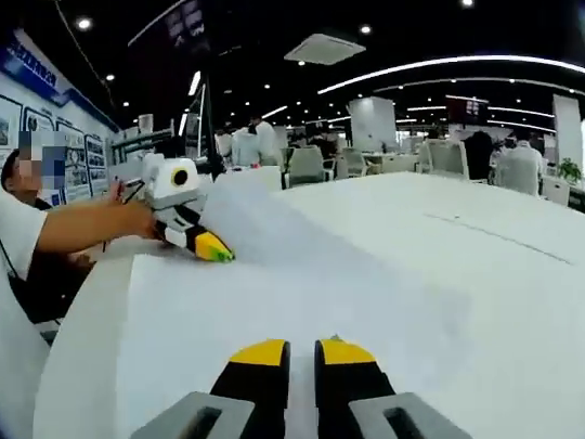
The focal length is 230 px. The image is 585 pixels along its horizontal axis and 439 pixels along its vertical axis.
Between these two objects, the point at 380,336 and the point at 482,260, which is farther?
the point at 482,260

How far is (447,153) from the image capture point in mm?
1684

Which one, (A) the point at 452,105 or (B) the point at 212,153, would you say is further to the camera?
(A) the point at 452,105

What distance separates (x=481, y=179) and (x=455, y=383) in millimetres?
2452

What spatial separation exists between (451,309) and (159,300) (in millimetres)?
266

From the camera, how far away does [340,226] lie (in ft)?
1.13

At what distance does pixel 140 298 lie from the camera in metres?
0.20

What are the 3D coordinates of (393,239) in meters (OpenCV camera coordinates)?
(0.132, 0.024, 0.277)

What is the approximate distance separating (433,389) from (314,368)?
7.1 cm

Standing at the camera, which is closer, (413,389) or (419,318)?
(413,389)

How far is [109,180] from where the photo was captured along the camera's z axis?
10.869 feet

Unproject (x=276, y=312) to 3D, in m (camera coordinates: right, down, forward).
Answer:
(-0.013, 0.072, 0.168)

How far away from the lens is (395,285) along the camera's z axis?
0.18 metres

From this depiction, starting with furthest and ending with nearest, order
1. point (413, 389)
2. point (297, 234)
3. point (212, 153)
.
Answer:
point (212, 153)
point (297, 234)
point (413, 389)

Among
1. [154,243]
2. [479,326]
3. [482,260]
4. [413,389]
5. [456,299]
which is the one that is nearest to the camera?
[413,389]

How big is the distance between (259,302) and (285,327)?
4.1 centimetres

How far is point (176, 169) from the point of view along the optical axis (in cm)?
28.4

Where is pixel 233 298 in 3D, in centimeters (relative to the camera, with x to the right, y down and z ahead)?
(-5.4, 7.0, 19.2)

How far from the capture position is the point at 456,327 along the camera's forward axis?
0.12 meters

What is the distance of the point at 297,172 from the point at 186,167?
2.82 metres

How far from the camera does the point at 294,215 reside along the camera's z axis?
0.42m

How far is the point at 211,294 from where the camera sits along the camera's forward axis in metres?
0.20

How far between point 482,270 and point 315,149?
3.20 metres
